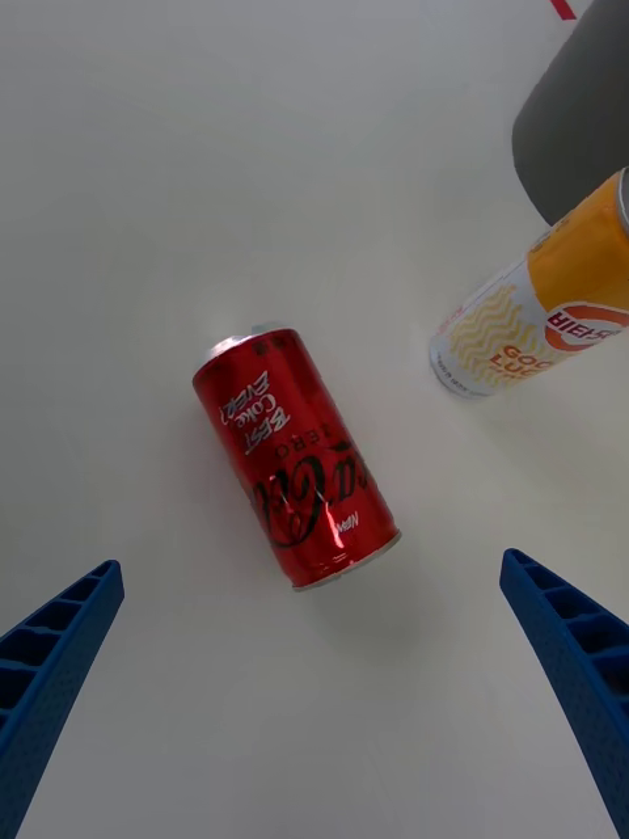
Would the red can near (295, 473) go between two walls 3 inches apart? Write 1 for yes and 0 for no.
1
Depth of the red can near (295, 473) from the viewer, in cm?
20.0 centimeters
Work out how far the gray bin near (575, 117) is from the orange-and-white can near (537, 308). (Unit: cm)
18.2 centimeters
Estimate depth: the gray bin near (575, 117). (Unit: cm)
30.9 centimeters
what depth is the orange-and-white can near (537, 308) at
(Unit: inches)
8.3 inches
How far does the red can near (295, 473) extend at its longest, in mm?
102 millimeters
